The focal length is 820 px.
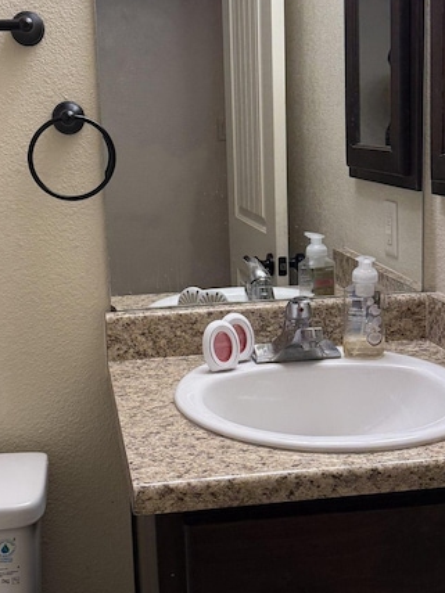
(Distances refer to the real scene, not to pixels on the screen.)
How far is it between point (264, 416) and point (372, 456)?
0.33m

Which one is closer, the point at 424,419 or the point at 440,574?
the point at 440,574

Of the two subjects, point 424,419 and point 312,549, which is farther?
point 424,419

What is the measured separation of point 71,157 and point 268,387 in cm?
54

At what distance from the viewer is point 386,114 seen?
1.53 m

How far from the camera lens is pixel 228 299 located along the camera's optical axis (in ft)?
5.07

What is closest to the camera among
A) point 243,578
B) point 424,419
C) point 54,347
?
point 243,578

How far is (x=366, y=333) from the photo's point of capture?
1.40 m

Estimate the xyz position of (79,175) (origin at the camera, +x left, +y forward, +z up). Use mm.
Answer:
(261, 1470, 222)

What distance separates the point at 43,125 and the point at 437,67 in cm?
71

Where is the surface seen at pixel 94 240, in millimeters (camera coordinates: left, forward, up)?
(238, 1504, 105)

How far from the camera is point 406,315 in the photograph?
1570 mm

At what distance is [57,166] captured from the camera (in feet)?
4.80

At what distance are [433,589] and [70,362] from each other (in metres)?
0.76

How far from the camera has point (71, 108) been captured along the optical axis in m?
1.42

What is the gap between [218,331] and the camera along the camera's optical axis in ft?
4.45

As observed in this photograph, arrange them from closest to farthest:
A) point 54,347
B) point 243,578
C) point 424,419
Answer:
1. point 243,578
2. point 424,419
3. point 54,347

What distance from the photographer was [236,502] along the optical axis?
0.98 metres

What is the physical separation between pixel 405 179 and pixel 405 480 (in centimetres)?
71

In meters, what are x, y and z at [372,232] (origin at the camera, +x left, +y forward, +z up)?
(-0.28, 1.56, 0.12)

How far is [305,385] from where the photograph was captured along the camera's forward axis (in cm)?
137

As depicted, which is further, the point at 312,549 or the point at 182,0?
the point at 182,0

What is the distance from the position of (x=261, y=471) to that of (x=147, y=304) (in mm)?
596
